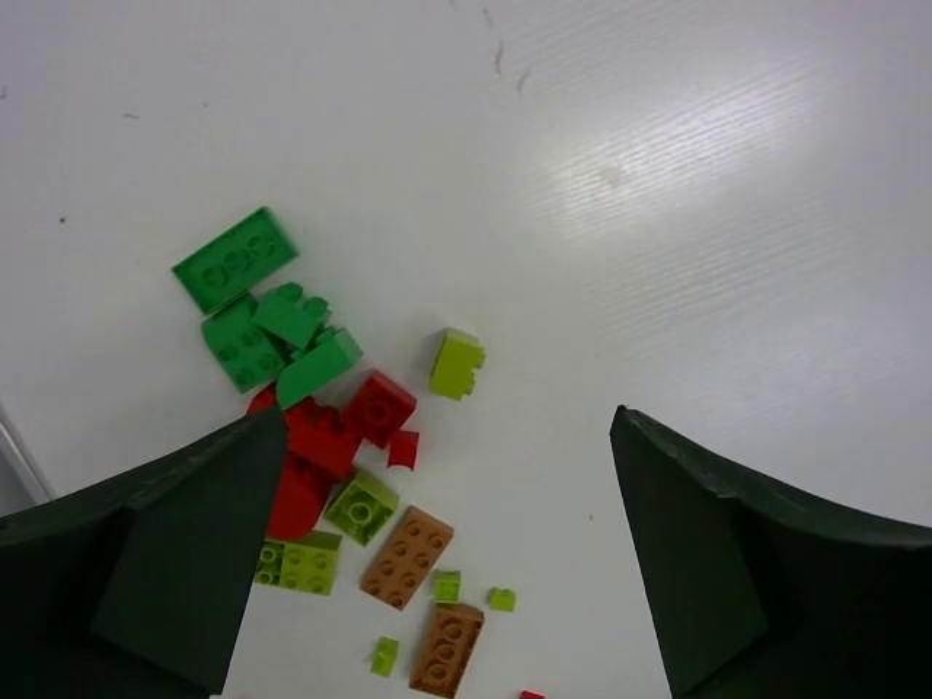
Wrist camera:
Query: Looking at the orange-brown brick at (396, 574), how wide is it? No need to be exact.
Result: 3 centimeters
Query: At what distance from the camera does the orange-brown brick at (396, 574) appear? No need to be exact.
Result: 36 centimeters
